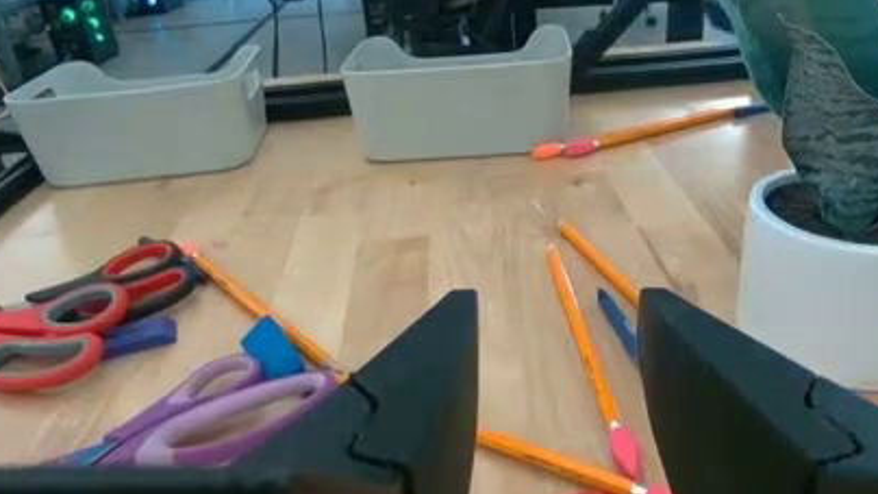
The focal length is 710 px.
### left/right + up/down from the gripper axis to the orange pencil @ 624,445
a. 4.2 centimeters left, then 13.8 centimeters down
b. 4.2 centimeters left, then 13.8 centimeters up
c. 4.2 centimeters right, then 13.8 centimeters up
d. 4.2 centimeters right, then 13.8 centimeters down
d

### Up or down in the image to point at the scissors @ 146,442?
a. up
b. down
b

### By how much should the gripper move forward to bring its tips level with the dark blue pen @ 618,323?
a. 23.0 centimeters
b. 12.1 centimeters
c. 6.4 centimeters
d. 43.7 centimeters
a

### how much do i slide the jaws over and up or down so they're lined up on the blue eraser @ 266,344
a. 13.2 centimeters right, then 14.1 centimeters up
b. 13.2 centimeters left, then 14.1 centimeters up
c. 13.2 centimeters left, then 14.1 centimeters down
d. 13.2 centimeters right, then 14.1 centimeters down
c

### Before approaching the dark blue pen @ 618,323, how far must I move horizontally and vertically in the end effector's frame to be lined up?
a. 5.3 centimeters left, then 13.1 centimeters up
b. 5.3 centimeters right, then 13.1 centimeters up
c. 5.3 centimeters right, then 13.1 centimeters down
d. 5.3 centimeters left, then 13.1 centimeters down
c

